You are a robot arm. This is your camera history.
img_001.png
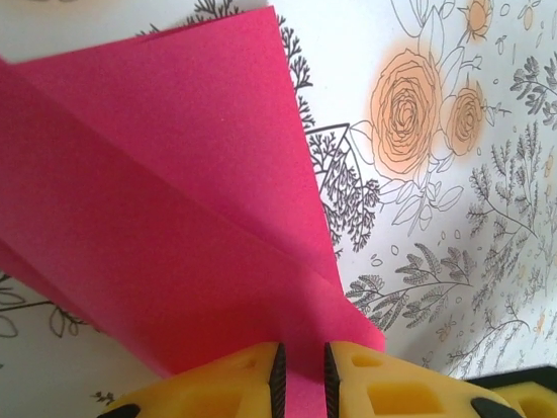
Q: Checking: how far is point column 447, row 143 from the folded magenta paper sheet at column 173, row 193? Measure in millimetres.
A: 112
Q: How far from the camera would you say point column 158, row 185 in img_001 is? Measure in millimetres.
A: 75
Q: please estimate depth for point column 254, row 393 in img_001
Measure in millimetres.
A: 66
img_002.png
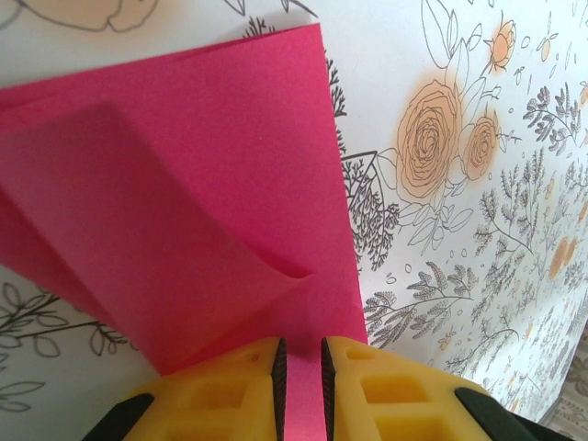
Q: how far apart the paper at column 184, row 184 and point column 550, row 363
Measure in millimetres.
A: 530
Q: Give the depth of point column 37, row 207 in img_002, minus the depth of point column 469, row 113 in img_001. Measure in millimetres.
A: -102
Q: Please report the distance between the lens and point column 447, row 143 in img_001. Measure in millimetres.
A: 147
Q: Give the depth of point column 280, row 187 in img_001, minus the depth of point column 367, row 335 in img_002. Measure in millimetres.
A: -33
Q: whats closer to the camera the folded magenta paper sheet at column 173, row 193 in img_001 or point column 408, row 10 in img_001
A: folded magenta paper sheet at column 173, row 193 in img_001
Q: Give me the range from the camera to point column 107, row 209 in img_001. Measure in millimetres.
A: 71
